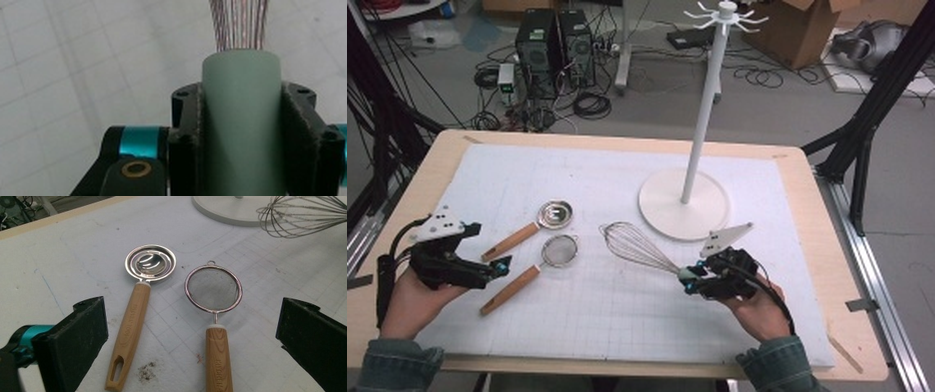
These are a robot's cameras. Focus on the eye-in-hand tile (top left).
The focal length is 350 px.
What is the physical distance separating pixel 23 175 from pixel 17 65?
2.30 inches

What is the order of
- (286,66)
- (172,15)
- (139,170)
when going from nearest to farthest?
(139,170), (286,66), (172,15)

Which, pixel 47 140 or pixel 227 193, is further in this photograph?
pixel 47 140

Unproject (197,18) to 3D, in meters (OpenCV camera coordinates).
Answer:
(0.012, -0.041, 0.181)

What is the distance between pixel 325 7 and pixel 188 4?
71mm

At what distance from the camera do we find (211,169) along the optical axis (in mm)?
82

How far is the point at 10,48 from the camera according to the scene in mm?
191

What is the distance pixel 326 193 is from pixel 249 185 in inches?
0.65

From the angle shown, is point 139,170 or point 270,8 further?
point 270,8

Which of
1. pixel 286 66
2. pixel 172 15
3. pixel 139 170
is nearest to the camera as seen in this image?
pixel 139 170

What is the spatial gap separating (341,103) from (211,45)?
0.221ft

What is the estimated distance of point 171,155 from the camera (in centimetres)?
7.1

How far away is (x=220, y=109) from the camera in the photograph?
83 mm

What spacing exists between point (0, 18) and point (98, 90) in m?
0.075

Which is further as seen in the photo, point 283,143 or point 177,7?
point 177,7

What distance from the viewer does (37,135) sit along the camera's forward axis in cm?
16.9

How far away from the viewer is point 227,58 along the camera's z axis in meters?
0.086

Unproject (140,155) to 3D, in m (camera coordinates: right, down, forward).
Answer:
(-0.007, 0.013, 0.078)

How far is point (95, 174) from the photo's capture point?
0.075 metres

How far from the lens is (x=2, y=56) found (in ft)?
0.621

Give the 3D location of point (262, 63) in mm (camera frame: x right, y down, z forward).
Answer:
(22, -9, 85)

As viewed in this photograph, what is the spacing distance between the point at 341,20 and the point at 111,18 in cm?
11.9

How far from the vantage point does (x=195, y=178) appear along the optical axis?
2.76 inches
